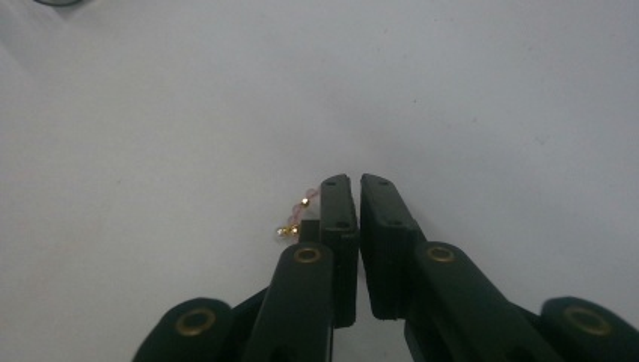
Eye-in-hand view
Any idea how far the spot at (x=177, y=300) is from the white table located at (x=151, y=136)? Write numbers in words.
seven centimetres

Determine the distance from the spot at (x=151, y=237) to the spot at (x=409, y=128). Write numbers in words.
eleven centimetres

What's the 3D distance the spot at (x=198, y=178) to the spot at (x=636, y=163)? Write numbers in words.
eighteen centimetres

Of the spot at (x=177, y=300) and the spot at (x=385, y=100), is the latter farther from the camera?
yes

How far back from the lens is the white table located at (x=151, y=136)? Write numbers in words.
thirteen centimetres

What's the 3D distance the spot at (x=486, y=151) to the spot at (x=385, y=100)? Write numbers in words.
five centimetres

